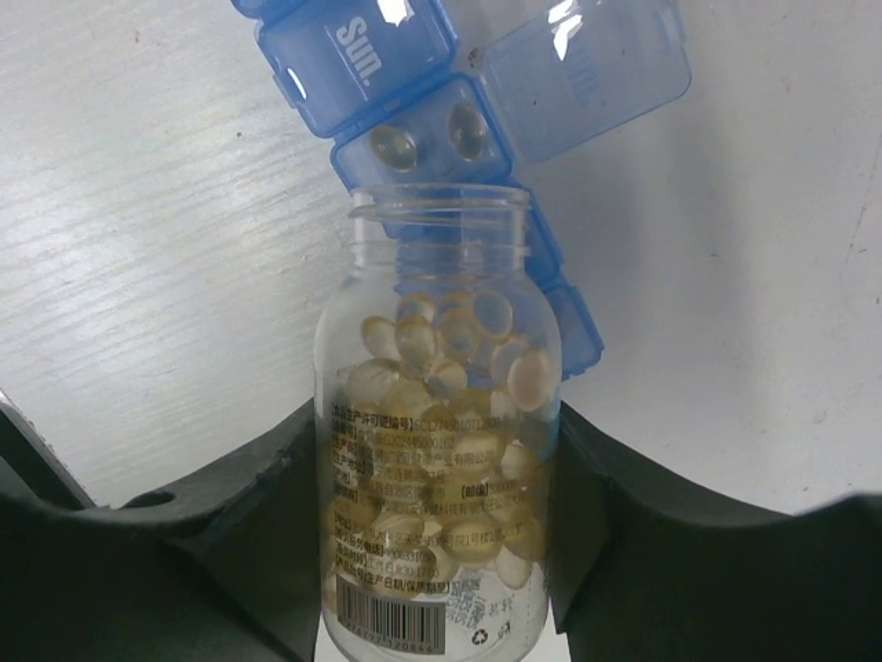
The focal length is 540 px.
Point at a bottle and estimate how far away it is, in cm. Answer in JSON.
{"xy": [438, 368], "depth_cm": 9.5}
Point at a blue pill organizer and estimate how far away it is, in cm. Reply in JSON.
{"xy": [418, 104], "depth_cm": 12.3}
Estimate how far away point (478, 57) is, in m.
0.14
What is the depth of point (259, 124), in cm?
14.4
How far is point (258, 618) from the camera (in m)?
0.08
